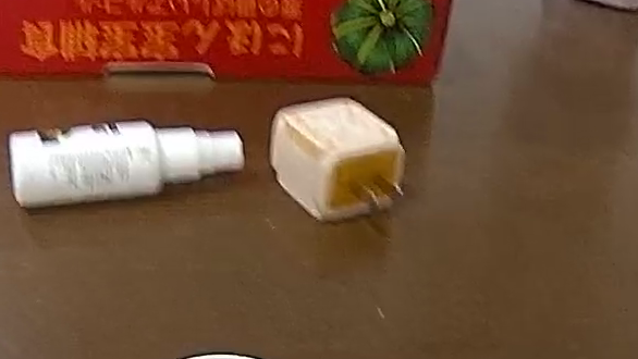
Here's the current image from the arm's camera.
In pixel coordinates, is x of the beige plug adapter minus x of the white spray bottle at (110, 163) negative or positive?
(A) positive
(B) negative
(A) positive
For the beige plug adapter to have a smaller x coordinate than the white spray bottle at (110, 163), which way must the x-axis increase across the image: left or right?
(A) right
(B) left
(B) left
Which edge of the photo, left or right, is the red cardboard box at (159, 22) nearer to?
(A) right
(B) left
(B) left
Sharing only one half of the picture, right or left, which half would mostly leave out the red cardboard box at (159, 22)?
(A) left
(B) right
(B) right
